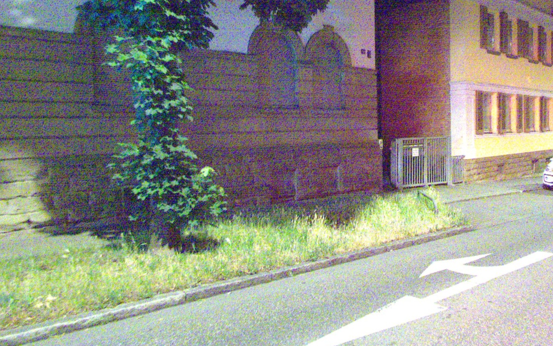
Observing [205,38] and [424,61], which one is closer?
[205,38]

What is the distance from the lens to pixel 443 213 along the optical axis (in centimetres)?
767

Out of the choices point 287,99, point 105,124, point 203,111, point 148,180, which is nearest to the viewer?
point 148,180

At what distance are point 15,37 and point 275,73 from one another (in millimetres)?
4878

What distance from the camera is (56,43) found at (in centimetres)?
671

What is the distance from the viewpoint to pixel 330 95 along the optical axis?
1037 centimetres

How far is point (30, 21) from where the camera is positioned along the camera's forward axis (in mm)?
6558

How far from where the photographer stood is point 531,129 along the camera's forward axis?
1690 centimetres

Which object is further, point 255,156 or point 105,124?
point 255,156

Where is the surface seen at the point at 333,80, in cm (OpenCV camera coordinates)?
(147, -229, 1041)

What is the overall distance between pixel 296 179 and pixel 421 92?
8302 mm

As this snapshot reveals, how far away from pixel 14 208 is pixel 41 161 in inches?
29.1

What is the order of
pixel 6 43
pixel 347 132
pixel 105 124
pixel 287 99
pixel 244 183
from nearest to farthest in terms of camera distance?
pixel 6 43
pixel 105 124
pixel 244 183
pixel 287 99
pixel 347 132

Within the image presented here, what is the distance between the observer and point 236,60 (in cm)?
857

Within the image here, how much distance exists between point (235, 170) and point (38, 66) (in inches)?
150

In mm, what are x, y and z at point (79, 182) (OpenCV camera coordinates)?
(-3170, 132, 7028)

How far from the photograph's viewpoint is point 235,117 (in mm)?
8676

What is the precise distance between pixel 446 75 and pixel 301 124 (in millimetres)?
7803

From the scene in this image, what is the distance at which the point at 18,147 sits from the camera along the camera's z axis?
6.57 m

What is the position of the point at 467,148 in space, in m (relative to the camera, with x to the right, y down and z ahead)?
(6.77, -0.81, 14.10)

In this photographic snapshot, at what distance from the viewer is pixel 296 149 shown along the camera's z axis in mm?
9602

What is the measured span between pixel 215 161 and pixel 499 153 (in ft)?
39.9

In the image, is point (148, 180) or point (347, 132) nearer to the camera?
point (148, 180)
